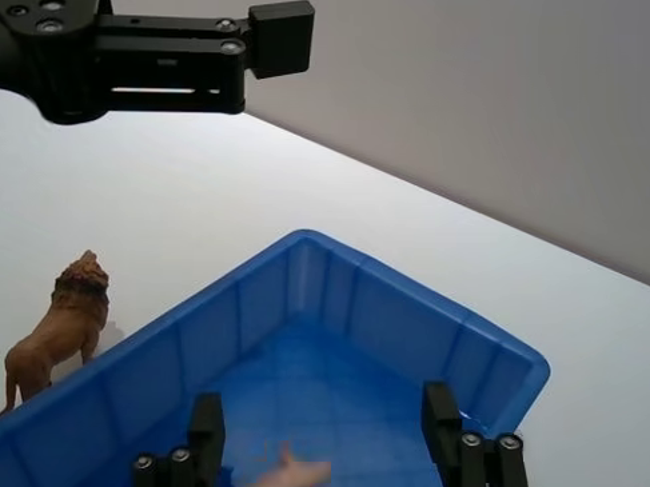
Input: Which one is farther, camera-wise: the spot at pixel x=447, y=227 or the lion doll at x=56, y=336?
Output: The spot at pixel x=447, y=227
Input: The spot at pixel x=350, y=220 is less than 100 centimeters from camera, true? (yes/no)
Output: Yes
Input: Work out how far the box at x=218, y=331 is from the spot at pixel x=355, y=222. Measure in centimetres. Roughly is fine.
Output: Roughly 22 centimeters
